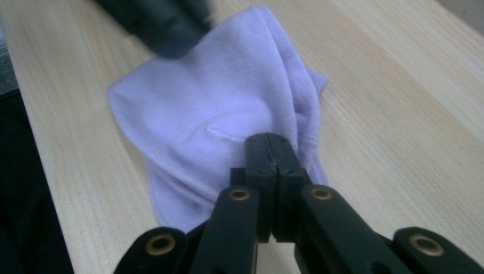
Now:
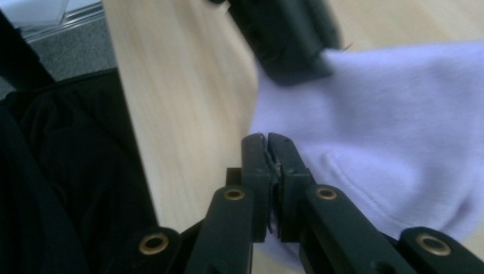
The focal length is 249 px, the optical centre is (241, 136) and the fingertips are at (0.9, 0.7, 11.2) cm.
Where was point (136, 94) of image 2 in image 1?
[31, 87]
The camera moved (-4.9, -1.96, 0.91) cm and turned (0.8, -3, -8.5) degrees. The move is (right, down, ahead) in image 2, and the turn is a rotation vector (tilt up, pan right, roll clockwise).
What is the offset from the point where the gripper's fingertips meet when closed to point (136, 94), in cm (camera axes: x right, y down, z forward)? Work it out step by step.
Same point in image 1: (31, 87)
Lens distortion: small
Without the rotation = (31, 87) rotated by (-0.8, 3, 8.5) degrees = (62, 64)
Parallax in x = 62 - 136 = -74 px
Pixels from centre = 62 - 241 = -179 px
Depth = (focal length × move right - pixels from centre × move ahead) / parallax = (249 × (-4.9) - (-179) × 0.91) / (-74) = (-1220.1 - (-162.89)) / (-74) = -1057.21 / (-74) = 14.3 cm
Right of the camera = (x - centre x) × depth / focal length = (136 - 241) × 14.3 / 249 = -6.0 cm
Down from the camera = (y - centre y) × depth / focal length = (94 - 136) × 14.3 / 249 = -2.4 cm
Offset = (right, down, depth) - fingertips = (-6.0, -2.4, 14.3) - (0.9, 0.7, 11.2) = (-6.9, -3.1, 3.1) cm
Would closing now pinch that exact spot? no
